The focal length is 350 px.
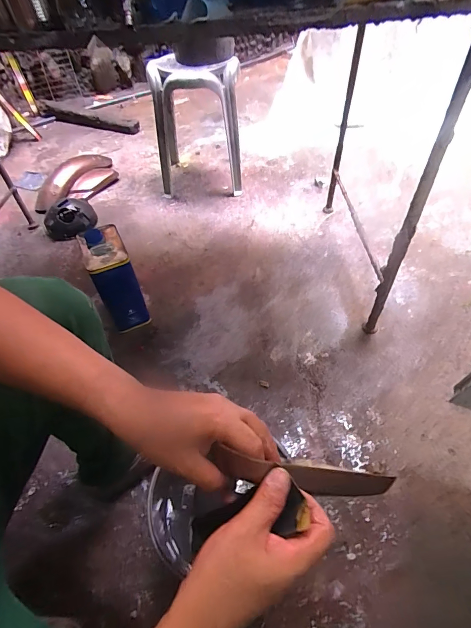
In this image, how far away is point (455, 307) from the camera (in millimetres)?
996

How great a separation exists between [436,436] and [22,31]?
1.05m

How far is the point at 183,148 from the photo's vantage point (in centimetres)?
161.9

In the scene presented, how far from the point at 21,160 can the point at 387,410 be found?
183.5cm

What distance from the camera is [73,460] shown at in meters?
0.78

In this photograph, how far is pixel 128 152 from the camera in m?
1.59

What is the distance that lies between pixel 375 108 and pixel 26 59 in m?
1.87

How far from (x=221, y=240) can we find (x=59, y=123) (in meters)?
1.37

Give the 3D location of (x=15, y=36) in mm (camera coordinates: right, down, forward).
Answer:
(-332, -419, 530)

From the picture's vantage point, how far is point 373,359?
0.89m

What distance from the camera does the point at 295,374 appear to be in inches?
34.59

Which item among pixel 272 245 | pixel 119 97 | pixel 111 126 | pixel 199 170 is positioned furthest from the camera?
pixel 119 97

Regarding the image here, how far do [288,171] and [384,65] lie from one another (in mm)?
490

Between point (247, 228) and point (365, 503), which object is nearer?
point (365, 503)

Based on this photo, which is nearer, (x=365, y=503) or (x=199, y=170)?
(x=365, y=503)

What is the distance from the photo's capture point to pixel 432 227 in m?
1.18

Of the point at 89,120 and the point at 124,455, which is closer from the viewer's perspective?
the point at 124,455

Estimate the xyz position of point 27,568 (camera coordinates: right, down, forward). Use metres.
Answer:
(-0.398, 0.487, 0.671)

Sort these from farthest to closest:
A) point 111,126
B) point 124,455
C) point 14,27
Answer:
point 111,126 > point 124,455 > point 14,27

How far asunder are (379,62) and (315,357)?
1.15 metres

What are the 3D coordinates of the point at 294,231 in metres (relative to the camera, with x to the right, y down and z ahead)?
(0.201, -0.284, 1.204)

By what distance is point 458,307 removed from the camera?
1.00 metres

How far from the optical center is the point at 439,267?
1.09m
